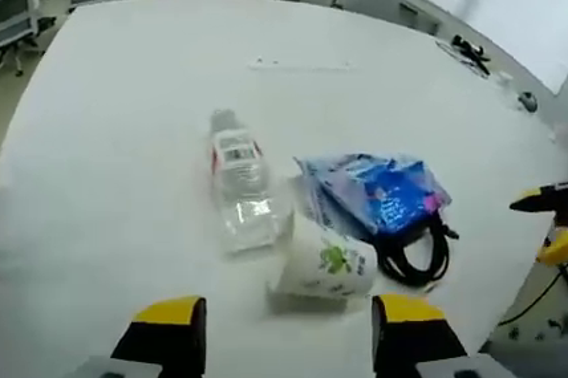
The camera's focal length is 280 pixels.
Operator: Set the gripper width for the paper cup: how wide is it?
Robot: roughly 0.056 m
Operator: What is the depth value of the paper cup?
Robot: roughly 0.219 m
